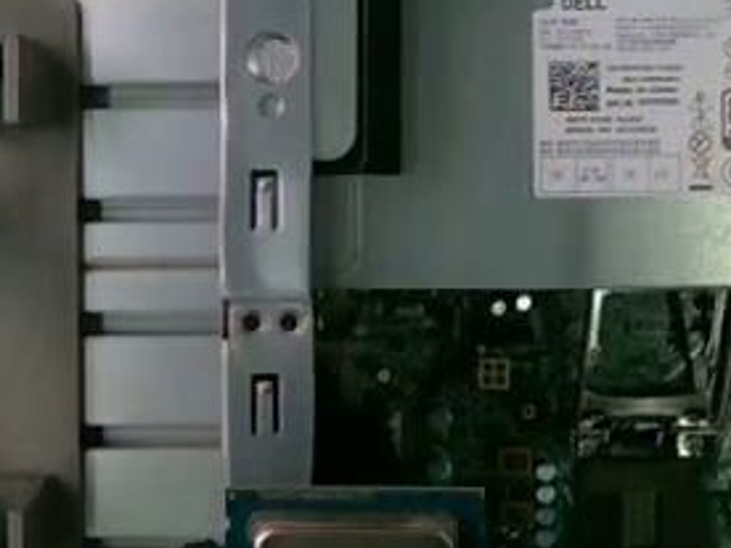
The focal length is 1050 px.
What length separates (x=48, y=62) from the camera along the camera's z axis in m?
0.340

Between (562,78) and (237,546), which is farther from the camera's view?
(562,78)

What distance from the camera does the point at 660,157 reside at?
0.212 m

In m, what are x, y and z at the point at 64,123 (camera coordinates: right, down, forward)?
(-0.104, -0.052, 0.352)

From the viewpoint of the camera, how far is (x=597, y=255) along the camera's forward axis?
0.213 meters

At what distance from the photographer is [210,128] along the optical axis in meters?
0.361

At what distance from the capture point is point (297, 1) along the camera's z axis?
0.625 feet

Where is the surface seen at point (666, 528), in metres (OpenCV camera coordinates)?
(0.100, 0.084, 0.367)

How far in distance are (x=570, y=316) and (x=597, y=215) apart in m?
0.149

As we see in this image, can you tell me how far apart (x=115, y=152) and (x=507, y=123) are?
0.190 meters

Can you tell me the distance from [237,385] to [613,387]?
0.648 feet

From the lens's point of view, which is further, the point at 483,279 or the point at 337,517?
the point at 483,279

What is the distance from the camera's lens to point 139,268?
36.4 centimetres

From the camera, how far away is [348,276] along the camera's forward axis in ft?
0.687

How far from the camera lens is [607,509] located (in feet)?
1.196

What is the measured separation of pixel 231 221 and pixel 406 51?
4.9 cm

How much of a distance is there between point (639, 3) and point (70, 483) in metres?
0.255

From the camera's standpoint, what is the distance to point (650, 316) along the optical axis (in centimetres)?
36.0

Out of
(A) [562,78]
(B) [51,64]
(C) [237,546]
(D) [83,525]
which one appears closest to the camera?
(C) [237,546]

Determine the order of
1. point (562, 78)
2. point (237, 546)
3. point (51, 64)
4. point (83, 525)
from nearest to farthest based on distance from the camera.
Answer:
point (237, 546), point (562, 78), point (51, 64), point (83, 525)

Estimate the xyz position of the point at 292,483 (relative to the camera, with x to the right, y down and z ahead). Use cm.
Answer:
(-1.4, 3.8, 19.9)

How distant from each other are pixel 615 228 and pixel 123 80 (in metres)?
0.206

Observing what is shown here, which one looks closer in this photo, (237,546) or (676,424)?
(237,546)
